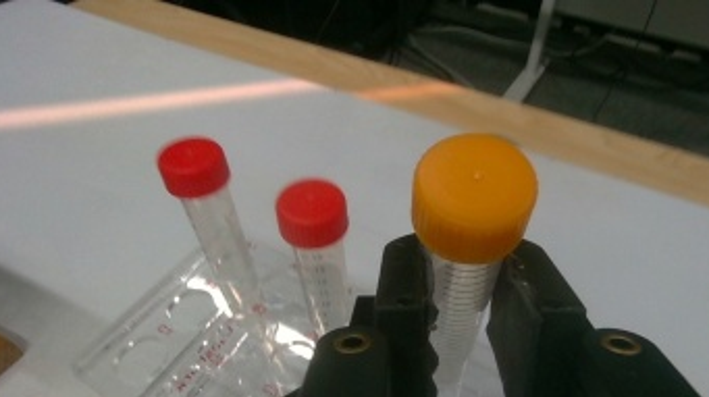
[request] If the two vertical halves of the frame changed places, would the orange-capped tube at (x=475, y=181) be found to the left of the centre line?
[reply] Yes
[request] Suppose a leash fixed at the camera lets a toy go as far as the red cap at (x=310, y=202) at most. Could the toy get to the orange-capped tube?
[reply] Yes
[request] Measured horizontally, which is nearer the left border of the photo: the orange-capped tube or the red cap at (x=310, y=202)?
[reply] The red cap
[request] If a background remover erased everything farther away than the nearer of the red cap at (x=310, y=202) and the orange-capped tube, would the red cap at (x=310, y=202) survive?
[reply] No
